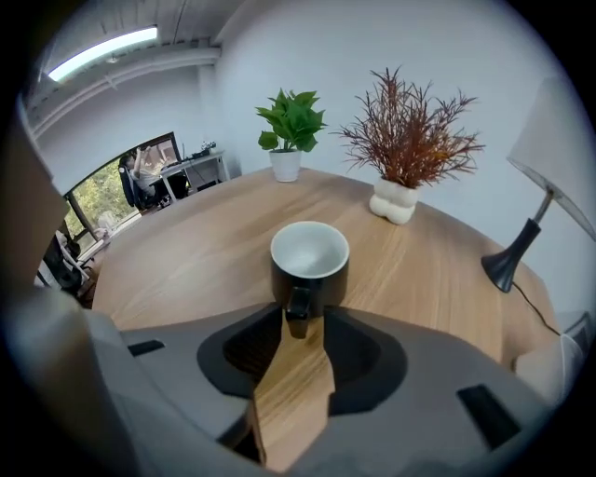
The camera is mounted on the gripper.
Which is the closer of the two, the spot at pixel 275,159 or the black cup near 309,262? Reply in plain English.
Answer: The black cup near 309,262, I think.
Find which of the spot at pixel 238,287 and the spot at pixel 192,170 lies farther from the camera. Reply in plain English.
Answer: The spot at pixel 192,170 is farther.
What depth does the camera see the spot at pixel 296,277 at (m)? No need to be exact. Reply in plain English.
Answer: 0.12 m.
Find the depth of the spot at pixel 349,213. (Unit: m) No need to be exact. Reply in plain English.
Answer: 0.30 m, roughly.
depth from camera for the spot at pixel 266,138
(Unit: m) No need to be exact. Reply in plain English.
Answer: 0.36 m, roughly.
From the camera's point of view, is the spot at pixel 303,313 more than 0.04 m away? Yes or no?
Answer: yes
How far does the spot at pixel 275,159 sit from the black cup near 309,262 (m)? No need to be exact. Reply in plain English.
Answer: Around 0.39 m, point to point.
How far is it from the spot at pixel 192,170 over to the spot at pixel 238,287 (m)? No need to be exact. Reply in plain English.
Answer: Somewhere around 3.33 m.
